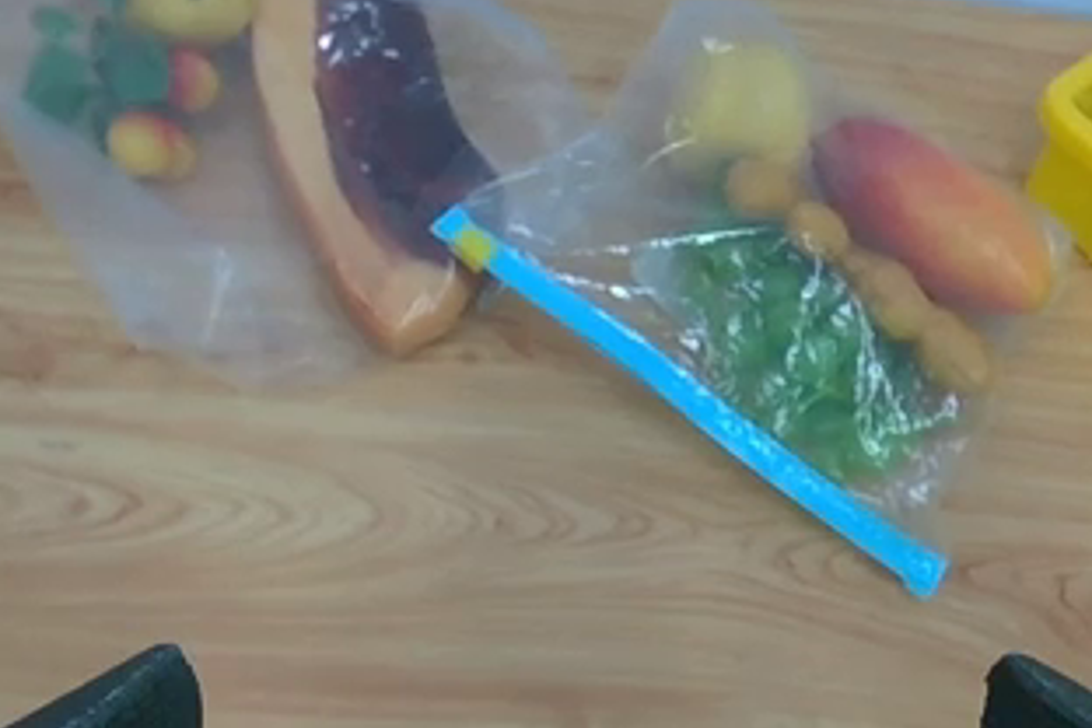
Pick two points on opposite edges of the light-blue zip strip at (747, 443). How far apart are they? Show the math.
Physical size ≈ 23.2 cm
Endpoints: (438, 219), (940, 583)
Size in the image = √((940 − 438)² + (583 − 219)²) = 620 px
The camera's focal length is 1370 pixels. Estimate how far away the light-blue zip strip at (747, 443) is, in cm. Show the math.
Distance = focal length × physical size ÷ size in the image = 1370 × 23.2 ÷ 620 = 51.3 cm
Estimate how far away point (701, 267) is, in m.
0.524
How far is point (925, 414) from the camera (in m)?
0.520
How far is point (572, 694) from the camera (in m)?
0.476
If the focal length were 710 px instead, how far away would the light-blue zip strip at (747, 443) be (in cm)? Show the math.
Distance = focal length × physical size ÷ size in the image = 710 × 23.2 ÷ 620 = 26.6 cm
